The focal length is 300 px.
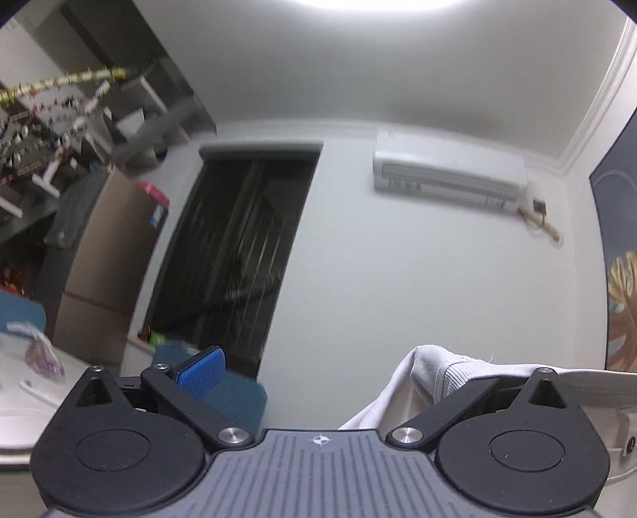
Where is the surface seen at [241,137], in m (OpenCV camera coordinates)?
(-0.547, -0.955, 1.805)

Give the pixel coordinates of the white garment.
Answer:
[430,383]

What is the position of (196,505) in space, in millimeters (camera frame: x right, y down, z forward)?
(-22, 40, 37)

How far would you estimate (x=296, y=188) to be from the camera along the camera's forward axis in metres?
1.73

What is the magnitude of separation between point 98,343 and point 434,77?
2289 millimetres

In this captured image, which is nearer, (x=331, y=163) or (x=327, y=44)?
(x=327, y=44)

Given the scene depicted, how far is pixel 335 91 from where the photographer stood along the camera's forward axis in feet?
4.56

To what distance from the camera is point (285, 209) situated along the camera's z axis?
1.71m

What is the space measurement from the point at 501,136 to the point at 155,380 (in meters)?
1.86

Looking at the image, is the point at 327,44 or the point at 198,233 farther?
the point at 198,233

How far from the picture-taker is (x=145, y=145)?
1639 mm

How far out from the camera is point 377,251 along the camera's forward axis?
4.593 feet

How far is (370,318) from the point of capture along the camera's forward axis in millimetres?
1314

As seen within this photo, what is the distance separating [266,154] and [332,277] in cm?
98.0

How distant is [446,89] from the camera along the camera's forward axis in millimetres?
1172

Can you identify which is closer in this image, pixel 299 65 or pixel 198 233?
pixel 299 65

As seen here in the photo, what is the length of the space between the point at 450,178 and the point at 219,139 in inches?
61.04

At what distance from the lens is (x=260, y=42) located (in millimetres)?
1105
